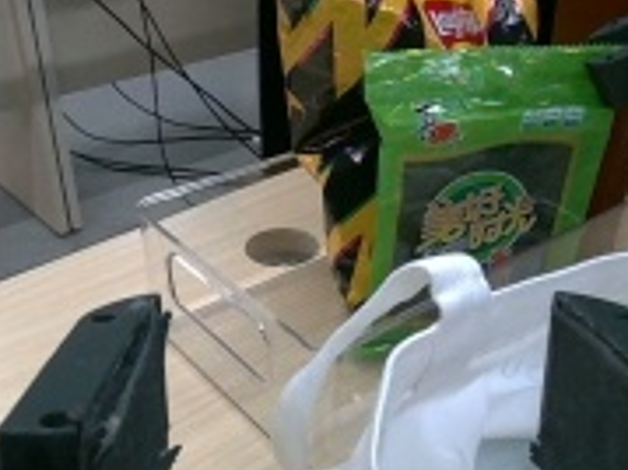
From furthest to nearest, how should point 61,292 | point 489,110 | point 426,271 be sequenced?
point 61,292 → point 489,110 → point 426,271

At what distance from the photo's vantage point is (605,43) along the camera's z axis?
335 millimetres

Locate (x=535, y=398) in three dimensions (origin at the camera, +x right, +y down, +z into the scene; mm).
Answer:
(84, 63, 290)

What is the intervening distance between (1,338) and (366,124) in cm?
23.1

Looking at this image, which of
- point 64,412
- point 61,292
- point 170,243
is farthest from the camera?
point 61,292

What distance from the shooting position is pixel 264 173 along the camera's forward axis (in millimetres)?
438

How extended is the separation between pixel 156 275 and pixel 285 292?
87 millimetres

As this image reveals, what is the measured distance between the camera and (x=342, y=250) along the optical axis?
1.357 ft

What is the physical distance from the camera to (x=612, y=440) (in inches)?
3.34

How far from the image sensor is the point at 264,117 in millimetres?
1626

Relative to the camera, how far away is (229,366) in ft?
1.26

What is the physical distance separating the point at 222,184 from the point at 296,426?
0.20 m

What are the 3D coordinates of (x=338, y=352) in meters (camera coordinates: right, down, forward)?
(0.007, 0.036, 0.232)

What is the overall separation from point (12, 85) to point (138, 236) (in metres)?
1.21

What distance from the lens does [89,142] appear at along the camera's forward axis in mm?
2177

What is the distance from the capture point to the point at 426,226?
35.3cm

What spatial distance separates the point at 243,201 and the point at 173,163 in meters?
1.67

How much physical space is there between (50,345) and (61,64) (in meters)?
1.33

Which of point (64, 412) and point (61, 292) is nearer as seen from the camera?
point (64, 412)

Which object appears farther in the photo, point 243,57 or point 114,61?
point 243,57

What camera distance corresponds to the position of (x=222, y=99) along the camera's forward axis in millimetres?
2247

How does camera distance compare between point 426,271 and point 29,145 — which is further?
point 29,145

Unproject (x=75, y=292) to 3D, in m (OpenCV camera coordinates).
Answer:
(-0.145, 0.035, 0.457)
